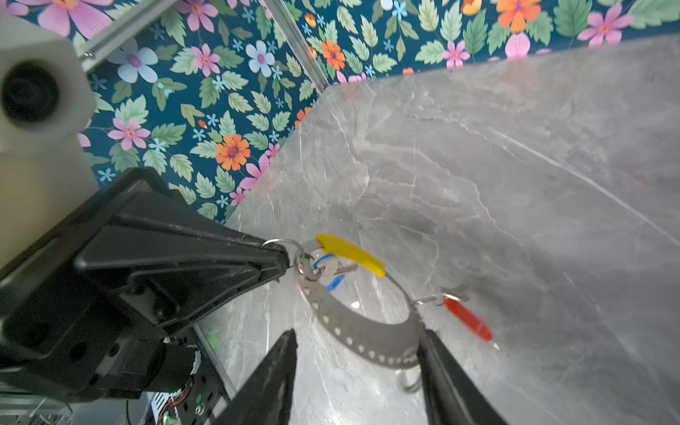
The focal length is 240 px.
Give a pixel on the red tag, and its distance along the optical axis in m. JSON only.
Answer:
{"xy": [468, 319], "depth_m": 0.266}

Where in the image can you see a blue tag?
(333, 282)

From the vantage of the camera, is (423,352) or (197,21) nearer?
(423,352)

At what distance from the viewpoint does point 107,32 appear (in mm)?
473

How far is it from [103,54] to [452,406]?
2.439ft

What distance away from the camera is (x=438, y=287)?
0.305 metres

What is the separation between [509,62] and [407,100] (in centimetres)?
20.4

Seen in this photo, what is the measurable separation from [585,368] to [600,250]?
11.3cm

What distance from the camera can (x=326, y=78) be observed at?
33.24 inches

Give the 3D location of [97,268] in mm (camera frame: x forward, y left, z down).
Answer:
(96, 104, 24)

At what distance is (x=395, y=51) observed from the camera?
627 mm

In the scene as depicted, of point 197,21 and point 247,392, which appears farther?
point 197,21

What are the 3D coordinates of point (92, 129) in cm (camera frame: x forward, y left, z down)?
(50.2, 55.8, -15.0)

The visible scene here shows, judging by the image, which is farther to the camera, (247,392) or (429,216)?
(429,216)

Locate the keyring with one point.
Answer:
(353, 332)

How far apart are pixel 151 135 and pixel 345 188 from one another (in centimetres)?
49.6

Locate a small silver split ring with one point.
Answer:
(291, 248)

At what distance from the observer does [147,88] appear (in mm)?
552

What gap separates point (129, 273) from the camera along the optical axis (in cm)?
10.3

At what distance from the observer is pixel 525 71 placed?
435 millimetres

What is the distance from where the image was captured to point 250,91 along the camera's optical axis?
716 mm
